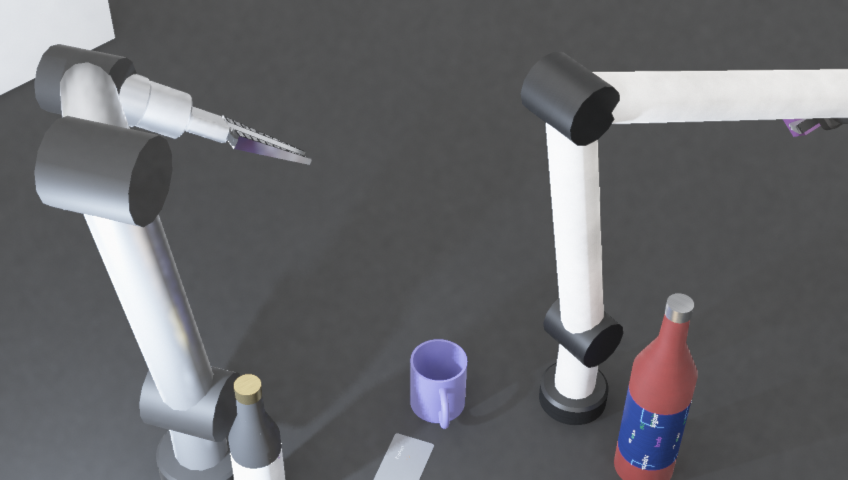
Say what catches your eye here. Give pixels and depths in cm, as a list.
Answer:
- mug (434, 393): 157.4 cm

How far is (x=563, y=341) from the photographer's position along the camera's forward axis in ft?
5.03

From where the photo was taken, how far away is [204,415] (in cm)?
142.0

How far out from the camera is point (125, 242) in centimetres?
116.6

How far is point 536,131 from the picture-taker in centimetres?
206.8

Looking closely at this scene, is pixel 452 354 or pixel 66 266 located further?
pixel 66 266

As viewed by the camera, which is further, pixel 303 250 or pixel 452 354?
pixel 303 250

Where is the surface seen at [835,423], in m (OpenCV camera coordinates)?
(0.547, 0.244, 1.623)

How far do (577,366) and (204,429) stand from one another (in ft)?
1.56

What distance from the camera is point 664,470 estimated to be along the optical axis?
1522mm

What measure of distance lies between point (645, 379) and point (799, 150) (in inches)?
30.91

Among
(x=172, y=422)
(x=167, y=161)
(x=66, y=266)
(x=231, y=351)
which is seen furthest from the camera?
(x=66, y=266)

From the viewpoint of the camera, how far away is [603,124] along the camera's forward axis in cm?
124.0

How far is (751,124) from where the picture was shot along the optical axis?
2.09 meters

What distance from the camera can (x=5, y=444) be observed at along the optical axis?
1.58m

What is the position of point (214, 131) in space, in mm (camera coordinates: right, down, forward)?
(-274, -142, 1595)

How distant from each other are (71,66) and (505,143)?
79.3 cm

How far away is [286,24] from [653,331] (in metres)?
0.97
